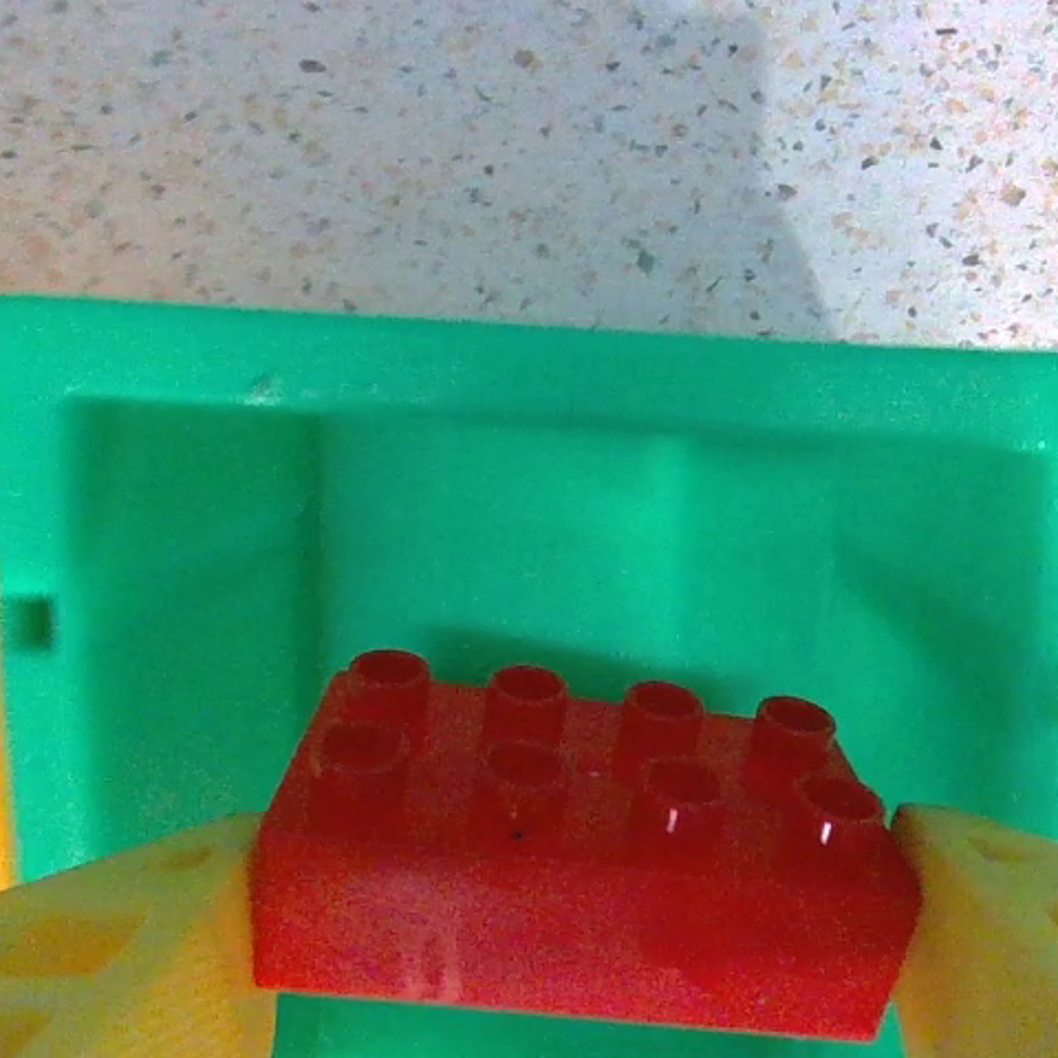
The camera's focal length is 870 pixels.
the studded red brick width (real) (mm):
35
the studded red brick span (mm):
62
distance camera to the studded red brick (mm):
84
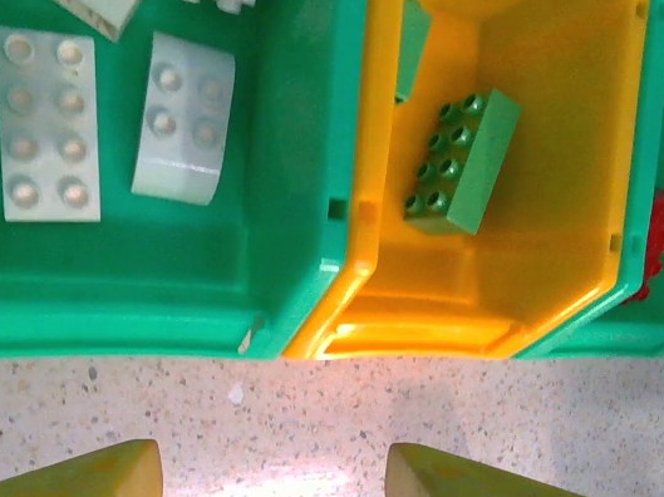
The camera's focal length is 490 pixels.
the white curved four-stud brick at (183,133) width (real) (mm):
31
the white curved four-stud brick at (183,133) span (mm):
60
distance camera to the cream eight-stud brick at (47,123) (mm):
166
